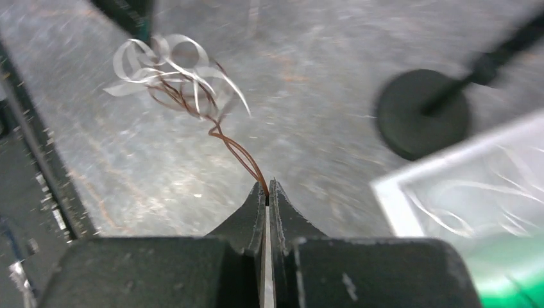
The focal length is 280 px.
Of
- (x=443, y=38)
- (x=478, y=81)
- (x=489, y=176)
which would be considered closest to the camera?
(x=478, y=81)

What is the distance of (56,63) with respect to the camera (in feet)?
1.241

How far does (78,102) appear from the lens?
0.365 meters

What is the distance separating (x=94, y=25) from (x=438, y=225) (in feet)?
1.691

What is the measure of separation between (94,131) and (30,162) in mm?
88

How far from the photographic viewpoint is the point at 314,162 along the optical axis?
1.097 feet

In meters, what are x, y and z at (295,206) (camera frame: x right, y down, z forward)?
(0.029, 0.061, 0.326)

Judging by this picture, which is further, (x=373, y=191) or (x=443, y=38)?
(x=443, y=38)

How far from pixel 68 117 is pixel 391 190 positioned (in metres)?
0.407

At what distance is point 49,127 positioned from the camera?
36.0 cm

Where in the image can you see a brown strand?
(235,151)

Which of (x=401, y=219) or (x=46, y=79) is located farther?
(x=46, y=79)

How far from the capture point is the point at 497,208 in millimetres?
308

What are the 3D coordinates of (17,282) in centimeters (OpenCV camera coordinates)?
(-29.2, 14.7, 31.8)

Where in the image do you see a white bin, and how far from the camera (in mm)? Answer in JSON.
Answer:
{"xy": [462, 192], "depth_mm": 315}

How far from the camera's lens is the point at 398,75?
0.336m

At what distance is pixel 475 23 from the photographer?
361mm

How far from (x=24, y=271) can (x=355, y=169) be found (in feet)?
1.335

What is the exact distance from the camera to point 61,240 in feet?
1.079
